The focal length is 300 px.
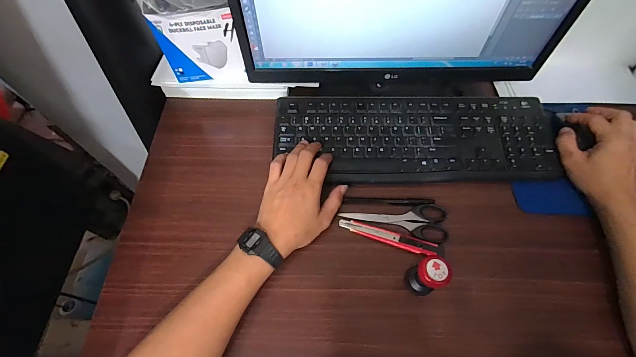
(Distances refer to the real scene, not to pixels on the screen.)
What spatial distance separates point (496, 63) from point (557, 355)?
39.1 centimetres

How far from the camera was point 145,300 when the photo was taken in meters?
0.392

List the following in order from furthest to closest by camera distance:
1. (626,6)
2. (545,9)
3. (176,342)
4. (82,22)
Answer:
(626,6)
(82,22)
(545,9)
(176,342)

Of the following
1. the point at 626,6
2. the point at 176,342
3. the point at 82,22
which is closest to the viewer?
the point at 176,342

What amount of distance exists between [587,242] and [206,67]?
24.59 inches

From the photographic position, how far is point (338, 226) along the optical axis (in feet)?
1.415

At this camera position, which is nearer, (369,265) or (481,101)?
(369,265)

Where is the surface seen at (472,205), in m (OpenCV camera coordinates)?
(0.230, 0.041, 0.445)

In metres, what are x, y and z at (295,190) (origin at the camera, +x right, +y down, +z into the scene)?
(-0.030, 0.016, 0.398)

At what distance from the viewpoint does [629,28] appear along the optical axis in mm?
549

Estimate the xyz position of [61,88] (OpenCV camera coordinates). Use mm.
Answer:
(-512, -179, 596)

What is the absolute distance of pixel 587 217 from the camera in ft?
1.409

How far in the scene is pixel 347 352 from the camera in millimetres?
365

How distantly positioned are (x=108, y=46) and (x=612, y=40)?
901 mm

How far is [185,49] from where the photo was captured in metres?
0.450

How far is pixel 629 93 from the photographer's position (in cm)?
57.2

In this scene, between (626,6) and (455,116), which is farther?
(626,6)

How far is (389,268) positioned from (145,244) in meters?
0.341

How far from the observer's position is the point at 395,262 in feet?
1.340

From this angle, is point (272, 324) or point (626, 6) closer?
point (272, 324)

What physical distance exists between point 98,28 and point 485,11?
0.548 m

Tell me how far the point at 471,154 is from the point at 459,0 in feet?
0.714

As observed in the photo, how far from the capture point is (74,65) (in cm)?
54.0
